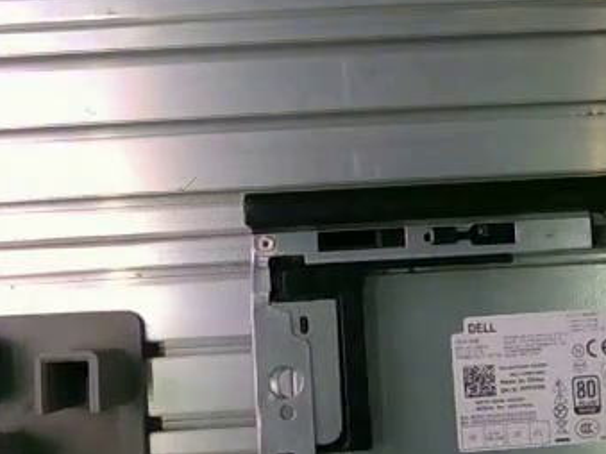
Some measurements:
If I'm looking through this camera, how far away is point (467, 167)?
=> Measured from the camera, point (467, 167) is 386 millimeters away.
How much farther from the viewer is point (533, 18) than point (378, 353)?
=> Seen from the camera, point (533, 18) lies further off than point (378, 353) by about 176 millimeters.
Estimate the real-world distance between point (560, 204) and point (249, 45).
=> Measured point to point, point (560, 204) and point (249, 45) are 234 millimeters apart.
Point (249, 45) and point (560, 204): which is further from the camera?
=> Seen from the camera, of point (249, 45) and point (560, 204) the further one is point (249, 45).
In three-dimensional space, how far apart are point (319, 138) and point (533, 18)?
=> distance from point (319, 138) to point (533, 18) is roughly 136 millimeters
